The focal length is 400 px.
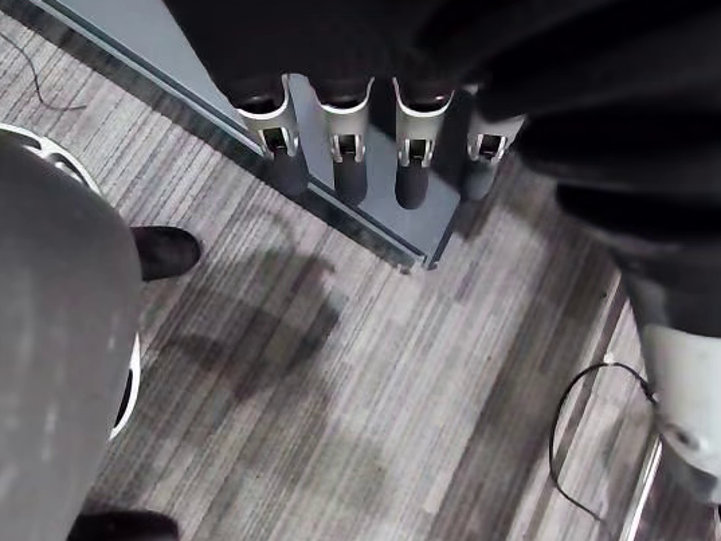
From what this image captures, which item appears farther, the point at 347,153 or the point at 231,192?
the point at 231,192

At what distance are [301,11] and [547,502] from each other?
3.002 feet

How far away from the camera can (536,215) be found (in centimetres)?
76.9

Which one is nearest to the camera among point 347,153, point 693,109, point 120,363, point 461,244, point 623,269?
point 693,109

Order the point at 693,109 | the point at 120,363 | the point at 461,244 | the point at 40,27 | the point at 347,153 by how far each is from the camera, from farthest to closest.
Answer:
the point at 461,244 → the point at 40,27 → the point at 120,363 → the point at 347,153 → the point at 693,109

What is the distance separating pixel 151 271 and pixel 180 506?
319 millimetres

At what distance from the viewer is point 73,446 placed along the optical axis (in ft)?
0.52

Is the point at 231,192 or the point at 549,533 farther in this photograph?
the point at 549,533

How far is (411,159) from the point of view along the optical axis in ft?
0.50

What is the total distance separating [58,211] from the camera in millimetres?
160

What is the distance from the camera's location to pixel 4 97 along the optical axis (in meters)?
0.52

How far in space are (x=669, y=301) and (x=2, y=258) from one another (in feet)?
0.62

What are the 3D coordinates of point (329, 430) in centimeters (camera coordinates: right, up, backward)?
(-4.6, -24.7, -62.8)

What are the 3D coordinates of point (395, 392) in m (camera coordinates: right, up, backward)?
(0.059, -0.202, -0.664)

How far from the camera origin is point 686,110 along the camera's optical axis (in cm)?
6.2

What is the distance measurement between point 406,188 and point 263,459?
55.1 cm

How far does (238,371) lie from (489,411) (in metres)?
0.44

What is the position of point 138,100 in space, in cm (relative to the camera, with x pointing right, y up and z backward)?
(-28.4, 21.9, -57.7)

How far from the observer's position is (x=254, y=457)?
23.34 inches

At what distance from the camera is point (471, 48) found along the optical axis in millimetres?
64

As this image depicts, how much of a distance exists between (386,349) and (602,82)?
2.058 feet

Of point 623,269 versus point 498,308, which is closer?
point 623,269

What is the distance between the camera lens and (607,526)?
0.79 meters
